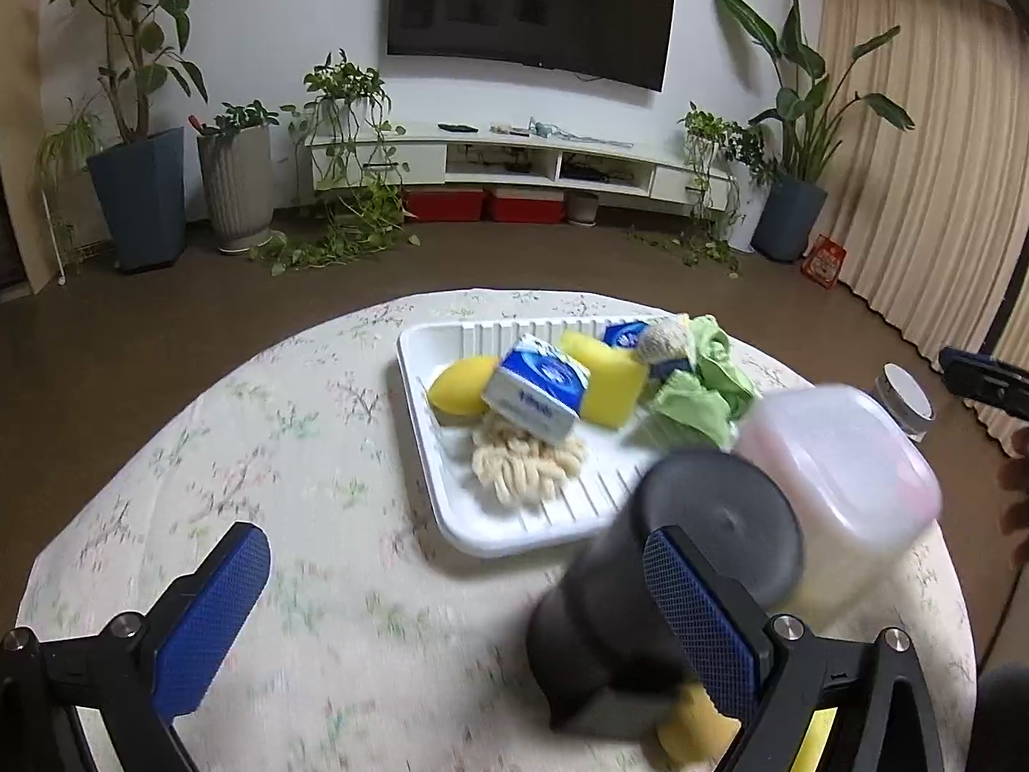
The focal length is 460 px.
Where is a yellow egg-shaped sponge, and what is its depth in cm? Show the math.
Pixel: (455, 392)
Edge pixels: (453, 415), (468, 357)
Size in the image = sqrt((468 - 453)^2 + (415 - 357)^2) = 60 px
Actual size ≈ 3.9 cm
Distance from the camera = focal length * actual size / size in the image = 460 * 3.9 / 60 = 29.9 cm
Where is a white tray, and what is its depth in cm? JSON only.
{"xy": [624, 452], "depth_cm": 29.7}
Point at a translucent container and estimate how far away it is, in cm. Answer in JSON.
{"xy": [836, 429], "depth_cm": 14.4}
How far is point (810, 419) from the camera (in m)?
0.150
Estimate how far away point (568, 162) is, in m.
1.886
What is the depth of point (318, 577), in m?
0.214
